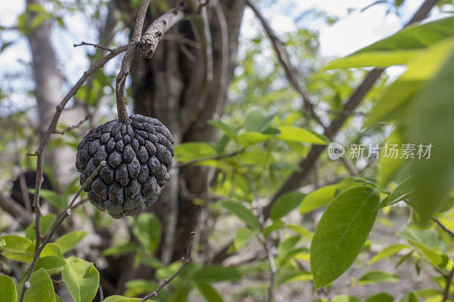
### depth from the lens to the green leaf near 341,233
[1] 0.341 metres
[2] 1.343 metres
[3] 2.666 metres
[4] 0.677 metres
1

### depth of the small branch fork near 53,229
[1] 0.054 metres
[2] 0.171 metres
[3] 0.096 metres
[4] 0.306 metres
4

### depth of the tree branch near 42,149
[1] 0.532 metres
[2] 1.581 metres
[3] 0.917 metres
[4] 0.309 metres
4

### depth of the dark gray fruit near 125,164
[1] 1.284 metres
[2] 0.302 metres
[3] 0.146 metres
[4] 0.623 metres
2

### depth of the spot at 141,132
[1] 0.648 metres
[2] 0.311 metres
2

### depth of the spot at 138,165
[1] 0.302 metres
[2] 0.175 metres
1

